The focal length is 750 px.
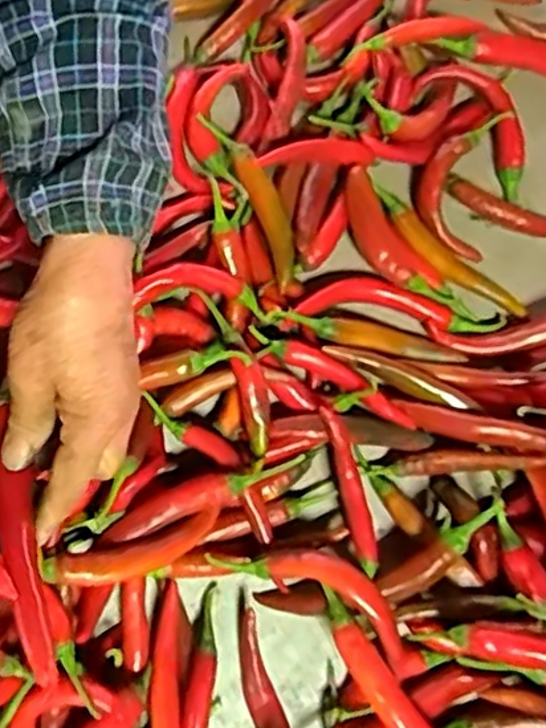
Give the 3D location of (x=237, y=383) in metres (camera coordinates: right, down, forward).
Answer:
(-0.024, 0.010, 0.456)

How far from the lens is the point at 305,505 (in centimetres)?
47.5

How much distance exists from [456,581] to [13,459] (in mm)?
263

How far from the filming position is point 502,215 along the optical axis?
518mm

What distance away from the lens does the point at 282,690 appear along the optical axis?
465 mm

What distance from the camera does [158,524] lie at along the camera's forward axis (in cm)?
44.5

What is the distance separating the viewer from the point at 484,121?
52.9 centimetres

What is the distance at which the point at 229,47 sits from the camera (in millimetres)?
524

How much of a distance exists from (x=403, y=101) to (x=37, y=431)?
335 mm

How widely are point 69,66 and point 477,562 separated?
0.353 m

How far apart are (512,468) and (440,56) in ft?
0.936

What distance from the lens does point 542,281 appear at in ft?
1.907

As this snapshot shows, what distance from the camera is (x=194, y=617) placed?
464mm

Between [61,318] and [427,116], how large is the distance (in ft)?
1.007

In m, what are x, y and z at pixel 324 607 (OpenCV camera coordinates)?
(0.024, 0.136, 0.455)

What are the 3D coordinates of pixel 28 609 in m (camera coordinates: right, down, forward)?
(-0.110, 0.108, 0.330)

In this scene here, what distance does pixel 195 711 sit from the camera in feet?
1.412

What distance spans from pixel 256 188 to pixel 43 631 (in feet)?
0.959
